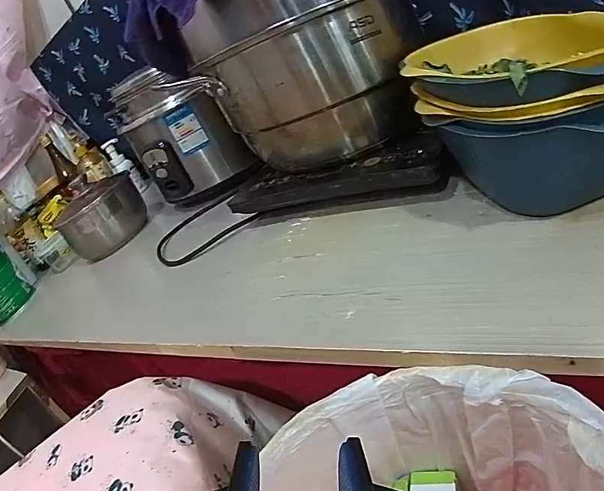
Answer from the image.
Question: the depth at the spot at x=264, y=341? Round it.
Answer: around 0.39 m

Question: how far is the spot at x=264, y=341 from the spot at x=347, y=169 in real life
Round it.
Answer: around 0.23 m

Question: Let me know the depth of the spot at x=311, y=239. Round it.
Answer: around 0.51 m

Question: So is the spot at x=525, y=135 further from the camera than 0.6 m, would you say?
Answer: nope

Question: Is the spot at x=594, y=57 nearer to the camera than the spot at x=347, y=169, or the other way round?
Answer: the spot at x=594, y=57

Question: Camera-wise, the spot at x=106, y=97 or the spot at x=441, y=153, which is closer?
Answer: the spot at x=441, y=153

